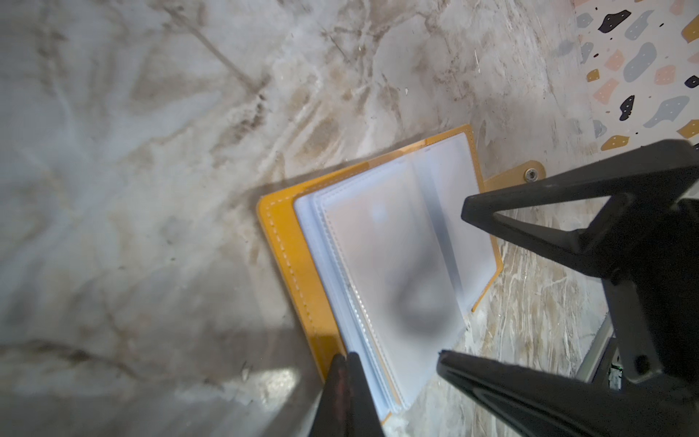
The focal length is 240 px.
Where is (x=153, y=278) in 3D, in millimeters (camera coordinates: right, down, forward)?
(-54, 13, 70)

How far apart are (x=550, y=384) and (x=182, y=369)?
0.105m

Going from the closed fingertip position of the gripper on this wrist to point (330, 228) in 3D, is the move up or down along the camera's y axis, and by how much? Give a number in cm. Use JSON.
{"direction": "up", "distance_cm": 5.1}

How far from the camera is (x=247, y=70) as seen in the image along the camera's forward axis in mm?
91

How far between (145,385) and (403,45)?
0.617 feet

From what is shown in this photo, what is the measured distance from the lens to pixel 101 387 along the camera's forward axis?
6.2 centimetres

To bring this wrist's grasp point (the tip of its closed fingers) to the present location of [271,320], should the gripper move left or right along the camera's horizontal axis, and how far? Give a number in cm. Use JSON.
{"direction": "left", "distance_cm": 2.5}

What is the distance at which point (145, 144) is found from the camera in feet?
0.236

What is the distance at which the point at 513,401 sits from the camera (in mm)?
75

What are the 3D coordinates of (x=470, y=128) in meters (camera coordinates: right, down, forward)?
(0.088, -0.066, 0.171)

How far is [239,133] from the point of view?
0.088 meters

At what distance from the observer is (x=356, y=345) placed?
0.099 meters

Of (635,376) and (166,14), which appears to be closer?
(166,14)

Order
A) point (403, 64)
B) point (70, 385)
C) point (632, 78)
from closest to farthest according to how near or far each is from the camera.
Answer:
point (70, 385) → point (403, 64) → point (632, 78)

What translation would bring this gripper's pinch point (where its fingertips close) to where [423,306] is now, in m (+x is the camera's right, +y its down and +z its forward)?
(0.039, -0.016, 0.025)

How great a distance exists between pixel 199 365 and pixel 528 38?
42.5 cm

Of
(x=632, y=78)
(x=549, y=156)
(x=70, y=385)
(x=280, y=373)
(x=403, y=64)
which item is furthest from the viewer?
(x=632, y=78)

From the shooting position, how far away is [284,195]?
90 mm

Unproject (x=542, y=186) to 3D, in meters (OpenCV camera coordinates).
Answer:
(0.090, -0.019, 0.112)

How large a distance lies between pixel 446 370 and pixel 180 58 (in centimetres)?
13.2

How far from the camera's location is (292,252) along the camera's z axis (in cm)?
8.8

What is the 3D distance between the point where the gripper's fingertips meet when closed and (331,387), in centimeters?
1.9

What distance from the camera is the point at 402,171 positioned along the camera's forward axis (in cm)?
12.0

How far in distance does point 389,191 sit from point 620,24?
29.90 inches

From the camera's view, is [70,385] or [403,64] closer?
[70,385]

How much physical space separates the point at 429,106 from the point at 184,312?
0.165m

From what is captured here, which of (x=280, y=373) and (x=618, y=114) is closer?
(x=280, y=373)
